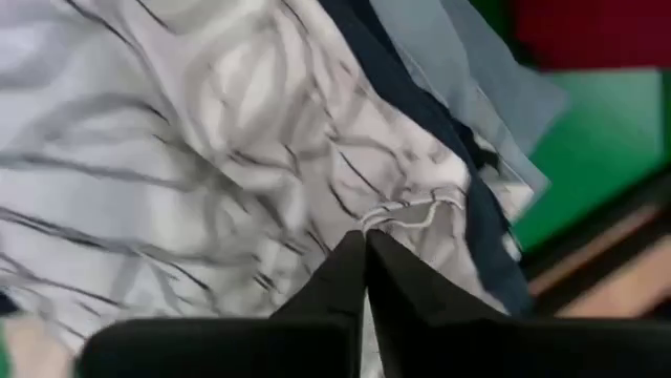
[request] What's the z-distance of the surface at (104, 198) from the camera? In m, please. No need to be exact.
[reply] 0.10
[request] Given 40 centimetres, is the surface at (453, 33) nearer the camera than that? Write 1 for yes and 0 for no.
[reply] 1
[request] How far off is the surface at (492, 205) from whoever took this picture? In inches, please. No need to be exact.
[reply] 7
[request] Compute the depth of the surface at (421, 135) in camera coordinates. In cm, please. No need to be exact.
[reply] 15
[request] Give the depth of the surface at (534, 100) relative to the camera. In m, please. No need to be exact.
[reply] 0.22
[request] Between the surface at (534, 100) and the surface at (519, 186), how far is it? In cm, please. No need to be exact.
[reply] 6
